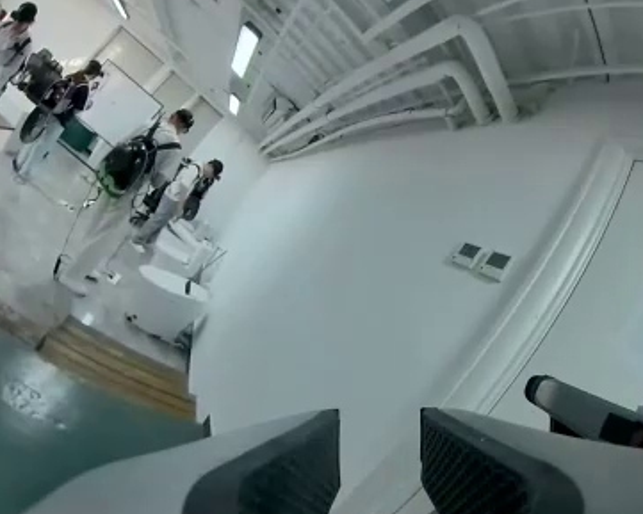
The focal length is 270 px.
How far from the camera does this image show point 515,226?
68.6cm

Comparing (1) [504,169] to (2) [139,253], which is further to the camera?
(2) [139,253]

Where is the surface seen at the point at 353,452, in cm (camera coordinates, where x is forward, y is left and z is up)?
(65.0, -7.1, -55.5)

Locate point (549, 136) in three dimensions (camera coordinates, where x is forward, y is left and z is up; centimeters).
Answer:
(77.5, -85.3, 50.3)

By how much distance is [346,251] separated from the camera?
135.0 centimetres

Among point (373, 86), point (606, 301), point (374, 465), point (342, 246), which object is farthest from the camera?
point (373, 86)

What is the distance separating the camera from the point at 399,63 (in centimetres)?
124.8

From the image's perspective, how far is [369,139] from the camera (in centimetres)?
222.8

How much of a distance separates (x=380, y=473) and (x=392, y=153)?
1722 mm

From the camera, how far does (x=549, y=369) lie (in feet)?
1.366

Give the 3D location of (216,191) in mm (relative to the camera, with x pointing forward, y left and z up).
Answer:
(5447, 2137, 1334)

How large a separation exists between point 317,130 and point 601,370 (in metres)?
3.280

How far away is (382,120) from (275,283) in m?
1.322

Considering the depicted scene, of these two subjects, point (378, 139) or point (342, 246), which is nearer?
point (342, 246)

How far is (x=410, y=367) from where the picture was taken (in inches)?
27.16

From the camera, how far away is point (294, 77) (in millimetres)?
2804

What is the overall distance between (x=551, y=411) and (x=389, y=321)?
741 millimetres

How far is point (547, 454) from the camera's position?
0.153ft

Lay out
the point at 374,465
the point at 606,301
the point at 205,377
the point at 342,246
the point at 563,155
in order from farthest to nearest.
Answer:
the point at 205,377, the point at 342,246, the point at 563,155, the point at 374,465, the point at 606,301

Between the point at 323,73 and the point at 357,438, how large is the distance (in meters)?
2.902

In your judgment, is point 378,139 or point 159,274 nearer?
point 378,139

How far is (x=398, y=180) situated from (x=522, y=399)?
1.224 meters

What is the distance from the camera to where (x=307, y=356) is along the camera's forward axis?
107.6cm
